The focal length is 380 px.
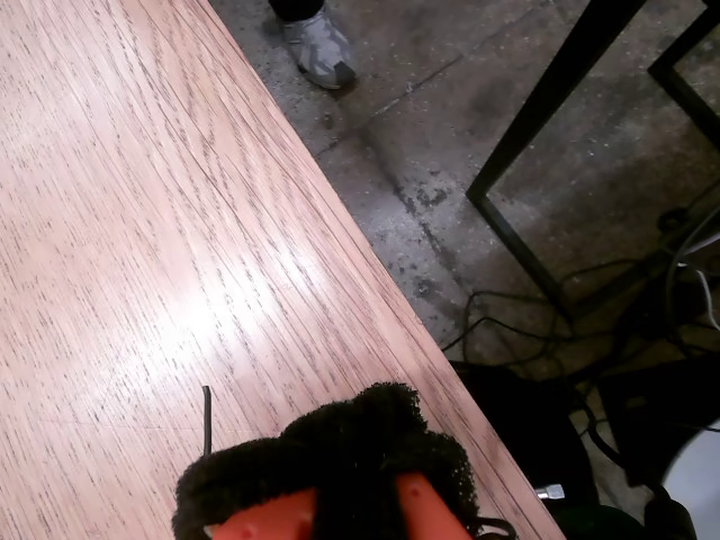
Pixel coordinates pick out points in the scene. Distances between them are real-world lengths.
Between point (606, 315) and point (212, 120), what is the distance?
0.741 meters

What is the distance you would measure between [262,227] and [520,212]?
0.672 m

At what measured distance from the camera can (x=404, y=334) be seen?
8.7cm

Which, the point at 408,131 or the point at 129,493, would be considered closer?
the point at 129,493

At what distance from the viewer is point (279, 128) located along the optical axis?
0.315ft

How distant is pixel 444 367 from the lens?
0.085 meters

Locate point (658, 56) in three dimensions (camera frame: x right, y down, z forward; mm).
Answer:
(566, -364, 641)

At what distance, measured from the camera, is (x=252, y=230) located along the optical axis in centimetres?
9.3

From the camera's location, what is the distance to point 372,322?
3.46 inches

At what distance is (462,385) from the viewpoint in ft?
0.279

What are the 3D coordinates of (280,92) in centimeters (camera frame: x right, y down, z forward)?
(-9.0, -33.3, 72.4)

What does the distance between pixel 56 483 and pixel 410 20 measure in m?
0.819

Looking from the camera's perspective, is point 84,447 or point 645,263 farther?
point 645,263

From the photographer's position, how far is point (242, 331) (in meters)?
0.091

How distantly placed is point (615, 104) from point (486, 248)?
0.326 metres

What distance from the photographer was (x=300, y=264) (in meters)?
0.091

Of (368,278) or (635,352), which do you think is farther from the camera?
(635,352)

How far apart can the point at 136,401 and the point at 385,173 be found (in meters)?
0.654

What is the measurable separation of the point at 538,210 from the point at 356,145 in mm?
337

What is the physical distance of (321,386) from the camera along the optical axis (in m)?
0.087

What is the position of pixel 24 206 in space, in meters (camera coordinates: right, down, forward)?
(-0.080, -0.017, 0.101)
